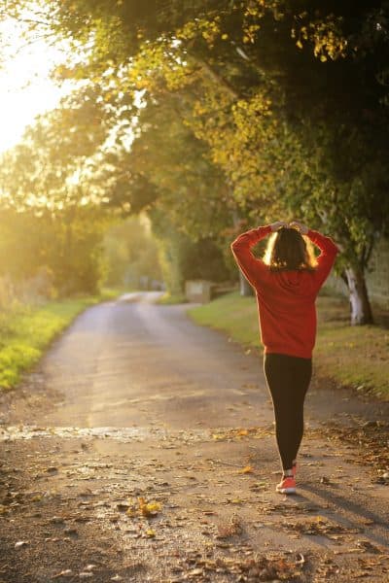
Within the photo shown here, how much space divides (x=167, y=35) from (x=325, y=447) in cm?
828

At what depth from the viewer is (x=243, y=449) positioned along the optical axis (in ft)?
31.6

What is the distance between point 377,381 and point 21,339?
40.8ft

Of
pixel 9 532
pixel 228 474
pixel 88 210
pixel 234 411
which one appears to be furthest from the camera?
pixel 88 210

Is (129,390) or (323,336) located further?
(323,336)

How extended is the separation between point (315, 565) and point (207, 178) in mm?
30977

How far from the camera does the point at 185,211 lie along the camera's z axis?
130ft

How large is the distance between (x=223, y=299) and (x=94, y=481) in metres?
36.9

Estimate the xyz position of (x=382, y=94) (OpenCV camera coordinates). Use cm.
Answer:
(314, -328, 1619)

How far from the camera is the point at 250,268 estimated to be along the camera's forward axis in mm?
7695

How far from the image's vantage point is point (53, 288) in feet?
215

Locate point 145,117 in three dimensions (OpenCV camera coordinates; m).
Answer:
(-1.50, -5.32, 29.58)

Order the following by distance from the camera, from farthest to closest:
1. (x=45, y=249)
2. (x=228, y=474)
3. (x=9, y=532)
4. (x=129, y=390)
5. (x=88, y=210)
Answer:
(x=45, y=249) → (x=88, y=210) → (x=129, y=390) → (x=228, y=474) → (x=9, y=532)

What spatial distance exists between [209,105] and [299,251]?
16292 millimetres

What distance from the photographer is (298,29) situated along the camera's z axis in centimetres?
1496

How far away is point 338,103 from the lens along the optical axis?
16953mm

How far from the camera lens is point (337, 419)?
11.6 meters

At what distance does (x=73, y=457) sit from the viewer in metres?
9.49

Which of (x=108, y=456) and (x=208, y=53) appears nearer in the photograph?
(x=108, y=456)

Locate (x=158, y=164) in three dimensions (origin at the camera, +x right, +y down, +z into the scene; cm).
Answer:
(-138, -480, 3672)

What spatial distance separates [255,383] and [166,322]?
20.7 metres

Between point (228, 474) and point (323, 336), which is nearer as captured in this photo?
point (228, 474)

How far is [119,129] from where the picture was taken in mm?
26453
